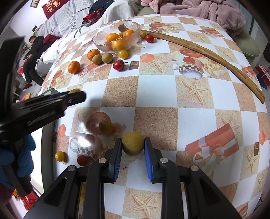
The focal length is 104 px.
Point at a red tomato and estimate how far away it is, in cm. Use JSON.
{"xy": [83, 160], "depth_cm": 14.4}
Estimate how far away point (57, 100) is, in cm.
9.4
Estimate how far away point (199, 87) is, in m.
0.146
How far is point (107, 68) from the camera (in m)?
0.215
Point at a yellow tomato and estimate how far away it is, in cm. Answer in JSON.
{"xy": [59, 156], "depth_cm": 16.0}
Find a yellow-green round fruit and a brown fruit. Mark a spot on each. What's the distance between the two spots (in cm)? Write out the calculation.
Yellow-green round fruit: at (133, 145), depth ≈ 10.4 cm
Brown fruit: at (105, 127), depth ≈ 14.9 cm
Offset in the image plane ≈ 4.2 cm
Depth offset = 14.9 − 10.4 = 4.5 cm
Total distance = √(offset in the image plane² + depth offset²) = √(4.2² + 4.5²) = 6.2 cm
